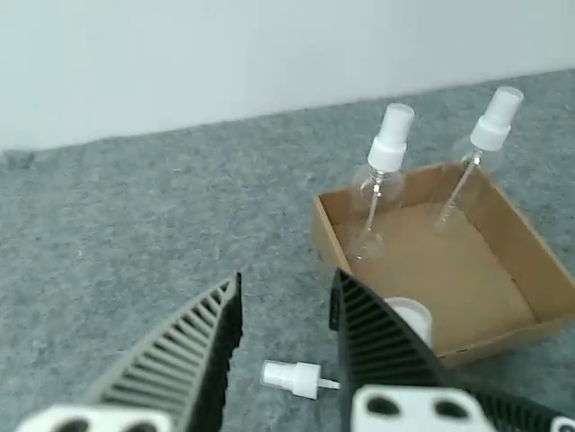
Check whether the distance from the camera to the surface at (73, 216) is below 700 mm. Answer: Yes.
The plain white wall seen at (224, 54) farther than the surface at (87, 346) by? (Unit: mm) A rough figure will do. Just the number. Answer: 90
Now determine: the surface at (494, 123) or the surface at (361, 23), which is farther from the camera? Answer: surface at (361, 23)
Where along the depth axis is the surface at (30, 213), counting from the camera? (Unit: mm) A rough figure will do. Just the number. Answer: 371
